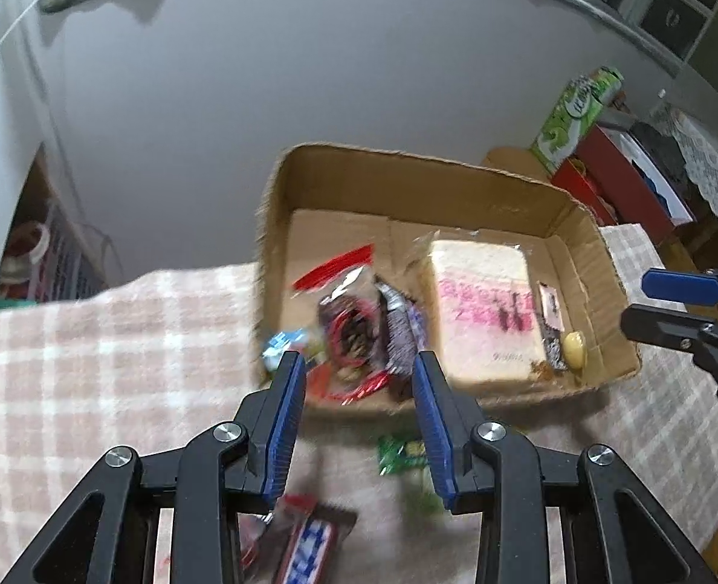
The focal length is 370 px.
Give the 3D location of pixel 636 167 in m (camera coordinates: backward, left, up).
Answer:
(-0.672, -0.666, 0.284)

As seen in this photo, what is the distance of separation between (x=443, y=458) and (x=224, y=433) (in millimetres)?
50

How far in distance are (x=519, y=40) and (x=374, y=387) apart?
2.340 ft

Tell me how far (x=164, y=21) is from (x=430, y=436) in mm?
578

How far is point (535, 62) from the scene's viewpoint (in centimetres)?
60.9

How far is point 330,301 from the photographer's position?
0.661 ft

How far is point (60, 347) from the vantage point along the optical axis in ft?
0.621

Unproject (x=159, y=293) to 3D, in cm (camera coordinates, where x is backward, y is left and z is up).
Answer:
(-22.7, 13.5, -0.3)

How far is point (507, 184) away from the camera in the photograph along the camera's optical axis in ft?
0.897

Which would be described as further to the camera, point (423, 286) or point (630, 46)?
point (630, 46)

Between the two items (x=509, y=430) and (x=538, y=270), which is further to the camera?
(x=538, y=270)

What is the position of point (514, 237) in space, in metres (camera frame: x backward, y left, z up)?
(-0.313, -0.141, 0.047)

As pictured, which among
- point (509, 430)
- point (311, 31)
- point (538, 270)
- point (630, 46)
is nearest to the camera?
point (509, 430)

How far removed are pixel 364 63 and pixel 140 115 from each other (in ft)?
1.266

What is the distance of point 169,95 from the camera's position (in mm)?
476

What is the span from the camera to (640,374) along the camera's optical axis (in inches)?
10.96

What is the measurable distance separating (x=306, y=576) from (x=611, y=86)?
0.986 metres

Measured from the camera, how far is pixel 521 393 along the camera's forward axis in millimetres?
213

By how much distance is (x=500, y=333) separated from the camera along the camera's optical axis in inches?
8.66

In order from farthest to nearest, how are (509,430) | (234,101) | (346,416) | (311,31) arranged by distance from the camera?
(234,101) → (311,31) → (346,416) → (509,430)

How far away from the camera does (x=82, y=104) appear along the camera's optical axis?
0.415 meters

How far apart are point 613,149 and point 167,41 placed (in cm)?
88.1

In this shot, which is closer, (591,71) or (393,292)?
(393,292)
